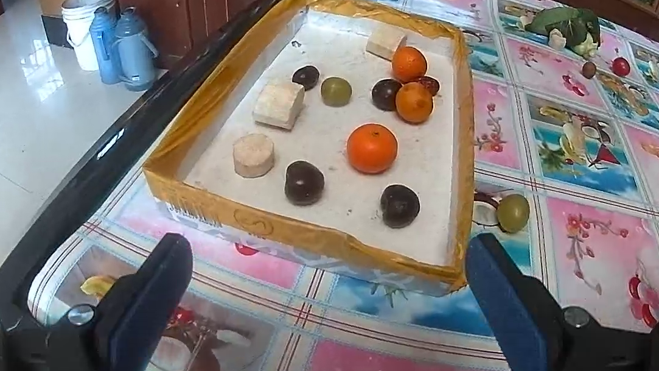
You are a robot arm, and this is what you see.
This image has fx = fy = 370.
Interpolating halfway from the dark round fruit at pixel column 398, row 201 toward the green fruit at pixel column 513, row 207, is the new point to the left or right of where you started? right
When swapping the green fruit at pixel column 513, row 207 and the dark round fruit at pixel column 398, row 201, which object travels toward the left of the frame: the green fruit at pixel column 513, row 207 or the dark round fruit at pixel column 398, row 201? the green fruit
